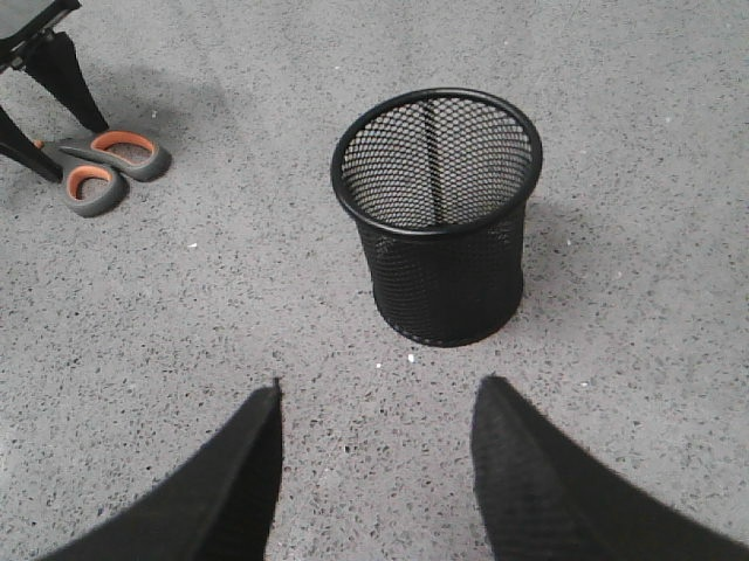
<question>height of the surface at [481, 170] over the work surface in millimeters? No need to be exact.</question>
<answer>54 mm</answer>
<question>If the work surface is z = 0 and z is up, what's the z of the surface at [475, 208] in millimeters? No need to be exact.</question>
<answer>20 mm</answer>
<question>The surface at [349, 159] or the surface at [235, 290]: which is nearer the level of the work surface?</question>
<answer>the surface at [235, 290]</answer>
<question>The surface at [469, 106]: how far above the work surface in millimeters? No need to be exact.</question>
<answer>91 mm</answer>
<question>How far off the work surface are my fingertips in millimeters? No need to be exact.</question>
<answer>152 mm</answer>
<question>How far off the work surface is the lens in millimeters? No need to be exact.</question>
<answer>264 mm</answer>
